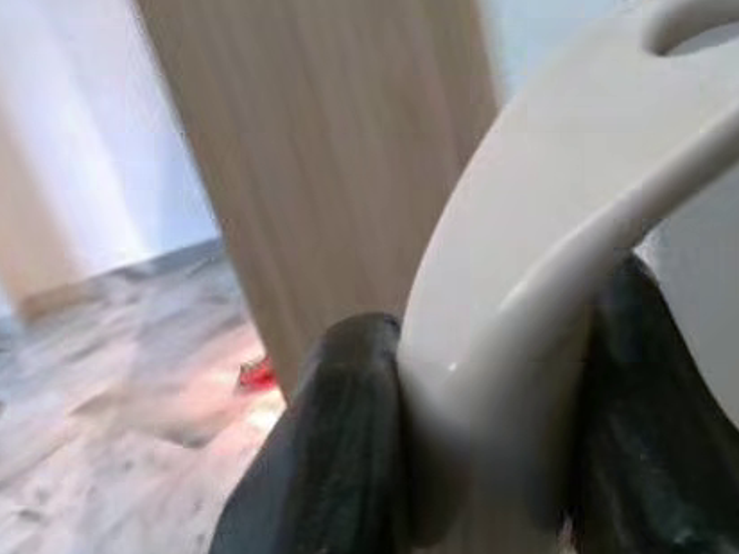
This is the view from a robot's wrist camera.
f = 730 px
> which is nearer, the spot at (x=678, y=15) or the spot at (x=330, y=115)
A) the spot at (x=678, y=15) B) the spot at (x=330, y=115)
A
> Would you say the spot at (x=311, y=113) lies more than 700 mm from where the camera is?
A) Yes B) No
A
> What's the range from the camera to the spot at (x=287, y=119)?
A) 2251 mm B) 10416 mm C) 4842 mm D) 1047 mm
D
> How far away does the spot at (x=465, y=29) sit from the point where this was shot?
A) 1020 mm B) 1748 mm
A
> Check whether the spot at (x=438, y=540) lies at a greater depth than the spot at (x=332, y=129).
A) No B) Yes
A
